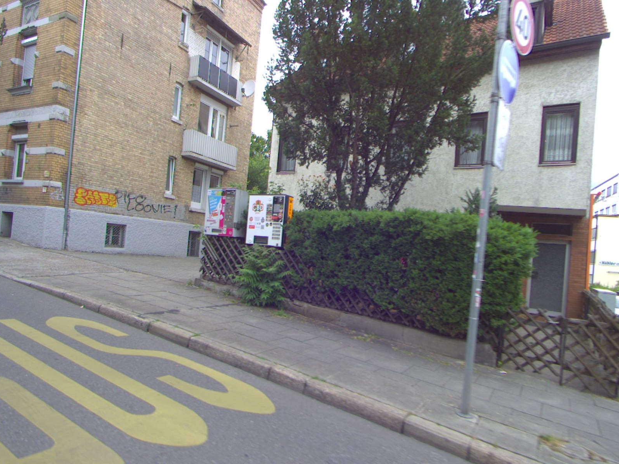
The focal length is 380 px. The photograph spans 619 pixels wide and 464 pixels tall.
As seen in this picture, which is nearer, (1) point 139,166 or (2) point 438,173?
(2) point 438,173

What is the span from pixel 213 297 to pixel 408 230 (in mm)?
4310

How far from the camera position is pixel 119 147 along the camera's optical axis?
49.0 feet

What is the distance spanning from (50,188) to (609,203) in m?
74.0

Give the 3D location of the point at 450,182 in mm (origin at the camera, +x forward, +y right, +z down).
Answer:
(11311, 4218, -1425)

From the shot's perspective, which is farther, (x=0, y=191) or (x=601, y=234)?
(x=601, y=234)

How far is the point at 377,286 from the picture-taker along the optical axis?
6363 mm

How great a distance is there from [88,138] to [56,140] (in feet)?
3.50

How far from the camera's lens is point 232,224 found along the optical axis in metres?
8.40

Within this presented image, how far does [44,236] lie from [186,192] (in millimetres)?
6210

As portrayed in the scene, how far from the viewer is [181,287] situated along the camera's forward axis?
861 cm

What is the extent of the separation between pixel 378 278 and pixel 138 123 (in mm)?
13156

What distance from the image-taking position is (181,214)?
58.2 ft

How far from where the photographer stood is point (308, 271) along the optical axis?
7236 millimetres

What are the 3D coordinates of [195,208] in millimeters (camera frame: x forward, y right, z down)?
(18498, -5415, -1053)

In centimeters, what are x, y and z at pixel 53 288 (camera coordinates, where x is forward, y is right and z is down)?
(724, -473, 101)

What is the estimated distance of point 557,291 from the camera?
9.78 m

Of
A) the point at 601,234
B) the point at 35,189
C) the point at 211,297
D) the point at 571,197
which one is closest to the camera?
the point at 211,297

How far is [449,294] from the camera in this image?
223 inches

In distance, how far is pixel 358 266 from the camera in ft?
21.4

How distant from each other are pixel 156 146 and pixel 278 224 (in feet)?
35.5

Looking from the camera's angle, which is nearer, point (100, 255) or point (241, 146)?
point (100, 255)

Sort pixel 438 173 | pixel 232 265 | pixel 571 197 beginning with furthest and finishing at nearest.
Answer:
1. pixel 438 173
2. pixel 571 197
3. pixel 232 265
